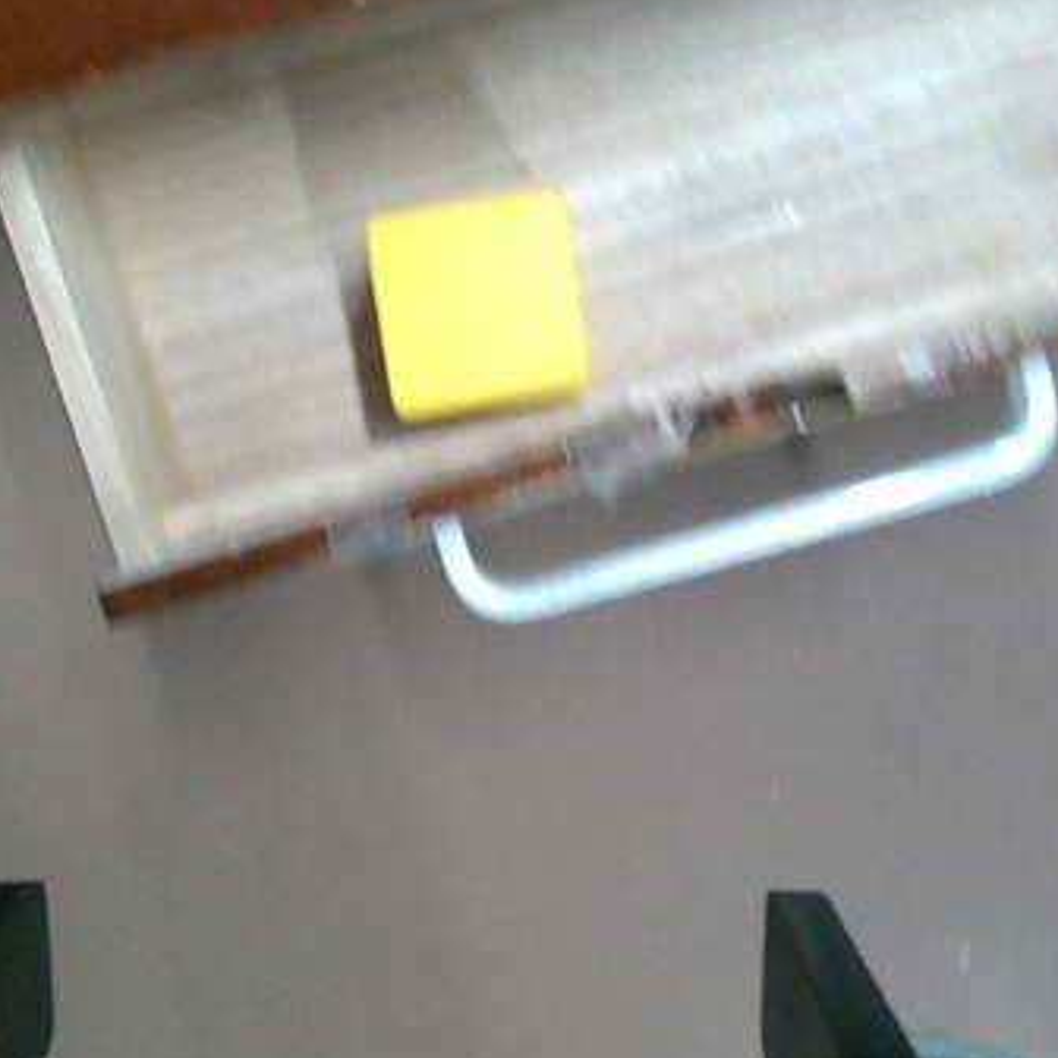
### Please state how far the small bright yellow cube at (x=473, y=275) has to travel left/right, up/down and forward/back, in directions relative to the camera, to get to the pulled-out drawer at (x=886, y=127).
Right: 11.3 cm, then up: 4.8 cm, then forward: 4.2 cm

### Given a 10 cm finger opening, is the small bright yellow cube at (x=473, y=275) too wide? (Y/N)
N

